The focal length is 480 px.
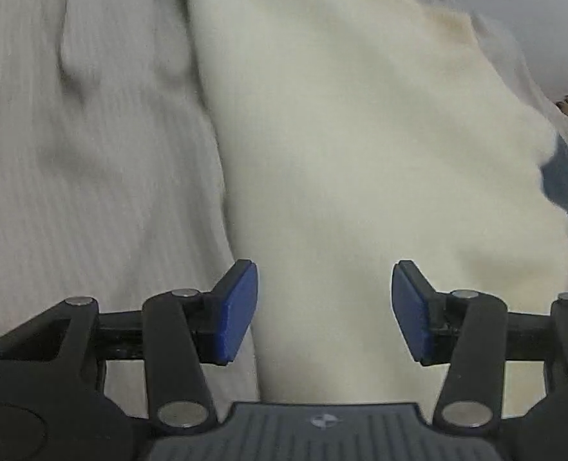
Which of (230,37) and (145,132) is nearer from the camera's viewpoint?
(145,132)

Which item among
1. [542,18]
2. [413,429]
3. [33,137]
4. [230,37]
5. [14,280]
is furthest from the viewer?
[542,18]

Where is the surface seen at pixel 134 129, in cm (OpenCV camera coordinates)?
(-8.3, -5.3, 25.7)

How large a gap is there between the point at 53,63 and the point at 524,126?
0.563 meters

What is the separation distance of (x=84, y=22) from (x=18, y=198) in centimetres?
14.1

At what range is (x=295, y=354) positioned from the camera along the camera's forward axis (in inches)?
9.99

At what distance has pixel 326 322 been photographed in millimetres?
268

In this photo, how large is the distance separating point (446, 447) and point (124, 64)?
283mm

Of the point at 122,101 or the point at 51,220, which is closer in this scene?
the point at 51,220

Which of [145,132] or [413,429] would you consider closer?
[413,429]

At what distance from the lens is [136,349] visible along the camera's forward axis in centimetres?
10.0

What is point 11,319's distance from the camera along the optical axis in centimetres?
17.3

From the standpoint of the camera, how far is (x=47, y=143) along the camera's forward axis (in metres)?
0.235

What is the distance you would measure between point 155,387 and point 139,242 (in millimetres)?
161

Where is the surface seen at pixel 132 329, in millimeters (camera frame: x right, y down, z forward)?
(-32, 21, 99)

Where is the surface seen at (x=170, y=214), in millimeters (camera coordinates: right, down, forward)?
(-59, -7, 248)

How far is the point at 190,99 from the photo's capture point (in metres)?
0.308

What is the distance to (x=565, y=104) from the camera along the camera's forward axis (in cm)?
120.7

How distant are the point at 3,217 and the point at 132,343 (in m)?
0.143

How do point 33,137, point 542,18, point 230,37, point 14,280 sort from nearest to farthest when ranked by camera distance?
point 14,280 → point 33,137 → point 230,37 → point 542,18

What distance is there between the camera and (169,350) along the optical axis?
8.5cm

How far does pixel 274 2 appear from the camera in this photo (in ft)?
1.139

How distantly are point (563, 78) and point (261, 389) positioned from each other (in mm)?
1392
